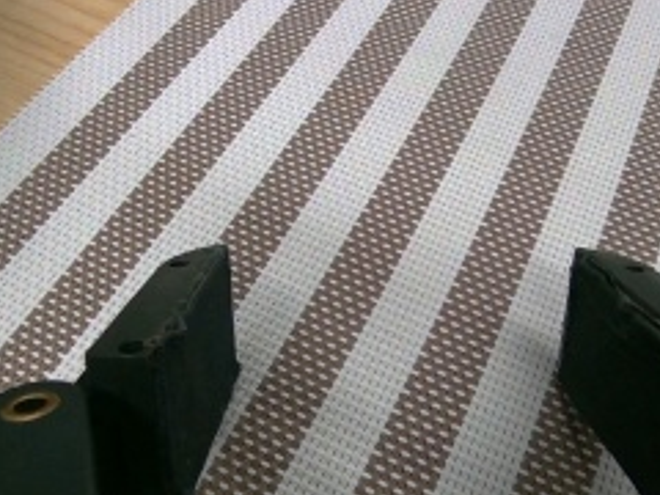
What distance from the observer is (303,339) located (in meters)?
0.109

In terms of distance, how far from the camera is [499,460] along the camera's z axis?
3.83 inches

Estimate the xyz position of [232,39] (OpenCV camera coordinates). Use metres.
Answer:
(-0.024, -0.052, 0.152)

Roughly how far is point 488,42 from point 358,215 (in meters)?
0.063

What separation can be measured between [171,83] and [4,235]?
0.051m

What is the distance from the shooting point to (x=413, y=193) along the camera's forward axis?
126 mm

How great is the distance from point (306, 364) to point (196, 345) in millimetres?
33

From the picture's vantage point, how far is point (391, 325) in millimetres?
111

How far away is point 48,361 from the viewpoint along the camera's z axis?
0.107 m

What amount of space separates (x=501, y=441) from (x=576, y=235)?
1.83 inches

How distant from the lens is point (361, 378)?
10.5 cm

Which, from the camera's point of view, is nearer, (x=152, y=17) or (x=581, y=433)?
(x=581, y=433)

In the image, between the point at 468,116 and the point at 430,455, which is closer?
the point at 430,455

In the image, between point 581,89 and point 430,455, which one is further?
point 581,89

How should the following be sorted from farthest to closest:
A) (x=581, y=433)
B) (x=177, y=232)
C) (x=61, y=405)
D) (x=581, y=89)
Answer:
(x=581, y=89) → (x=177, y=232) → (x=581, y=433) → (x=61, y=405)

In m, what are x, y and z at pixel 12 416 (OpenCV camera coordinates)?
(-0.032, 0.017, 0.061)

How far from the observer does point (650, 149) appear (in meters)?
0.132

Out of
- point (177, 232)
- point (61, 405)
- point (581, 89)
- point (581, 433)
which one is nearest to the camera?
point (61, 405)

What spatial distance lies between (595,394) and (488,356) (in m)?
0.026

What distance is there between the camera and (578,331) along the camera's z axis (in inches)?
3.43

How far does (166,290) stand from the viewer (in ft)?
0.262

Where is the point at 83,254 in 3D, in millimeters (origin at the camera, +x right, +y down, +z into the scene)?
(-48, 1, 119)
